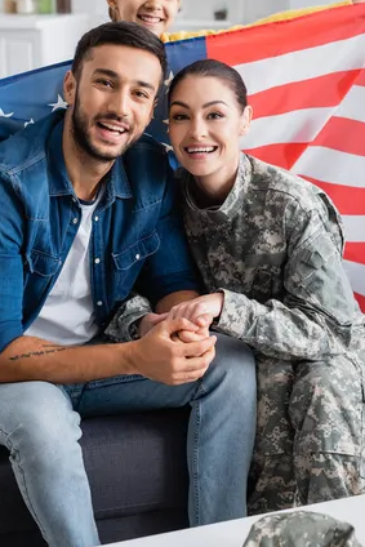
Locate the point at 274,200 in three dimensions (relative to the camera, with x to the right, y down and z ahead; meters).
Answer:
(0.19, -0.15, 2.06)

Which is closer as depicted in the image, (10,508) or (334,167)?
(10,508)

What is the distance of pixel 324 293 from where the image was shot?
2.02 metres

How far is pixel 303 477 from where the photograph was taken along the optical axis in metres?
1.95

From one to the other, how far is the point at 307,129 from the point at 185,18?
119 inches

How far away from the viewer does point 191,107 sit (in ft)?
6.70

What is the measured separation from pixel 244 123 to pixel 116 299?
1.53ft

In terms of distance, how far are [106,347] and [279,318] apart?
351 millimetres

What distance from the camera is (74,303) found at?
6.85ft

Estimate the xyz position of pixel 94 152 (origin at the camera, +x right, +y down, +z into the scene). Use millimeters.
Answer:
(-175, -241, 1965)

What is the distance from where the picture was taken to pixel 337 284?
204 cm

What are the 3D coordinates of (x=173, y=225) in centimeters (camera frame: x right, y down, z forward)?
(-2, -11, 215)

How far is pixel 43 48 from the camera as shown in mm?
4938

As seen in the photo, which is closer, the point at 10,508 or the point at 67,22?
the point at 10,508

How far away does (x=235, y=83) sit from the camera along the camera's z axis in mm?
2070

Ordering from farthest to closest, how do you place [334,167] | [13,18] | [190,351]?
[13,18]
[334,167]
[190,351]

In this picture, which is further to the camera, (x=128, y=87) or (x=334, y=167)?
(x=334, y=167)

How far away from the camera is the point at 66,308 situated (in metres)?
2.08

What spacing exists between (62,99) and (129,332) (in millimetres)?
607

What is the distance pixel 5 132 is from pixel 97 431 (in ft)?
2.46

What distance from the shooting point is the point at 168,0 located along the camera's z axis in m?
2.64

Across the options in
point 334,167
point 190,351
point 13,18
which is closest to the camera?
point 190,351

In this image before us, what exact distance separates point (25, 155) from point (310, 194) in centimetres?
60
